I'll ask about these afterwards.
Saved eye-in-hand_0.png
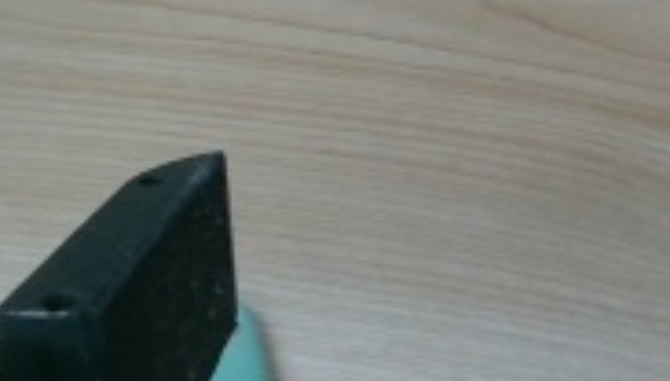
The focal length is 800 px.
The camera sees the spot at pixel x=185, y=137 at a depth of 19.4 centimeters.
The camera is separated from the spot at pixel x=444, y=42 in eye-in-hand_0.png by 19.3 centimeters.
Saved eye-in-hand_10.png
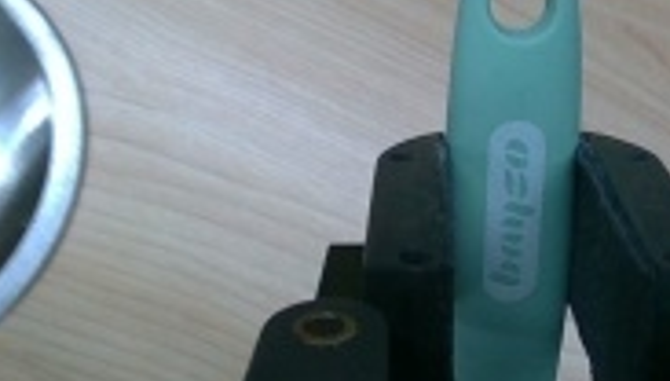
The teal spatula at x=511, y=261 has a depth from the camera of 10.3 centimeters.
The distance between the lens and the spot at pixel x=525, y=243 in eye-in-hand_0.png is 16.6 centimeters.
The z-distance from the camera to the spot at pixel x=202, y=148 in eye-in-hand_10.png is 26.8 centimeters.
